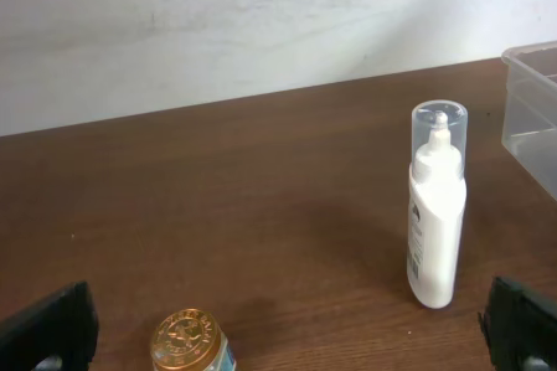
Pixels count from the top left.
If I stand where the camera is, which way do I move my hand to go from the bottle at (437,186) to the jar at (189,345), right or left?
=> Left
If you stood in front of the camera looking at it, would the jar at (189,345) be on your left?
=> No
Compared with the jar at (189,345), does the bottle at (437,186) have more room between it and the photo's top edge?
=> No
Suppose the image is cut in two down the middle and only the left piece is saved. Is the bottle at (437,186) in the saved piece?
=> No
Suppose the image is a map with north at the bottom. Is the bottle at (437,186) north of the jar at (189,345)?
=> No
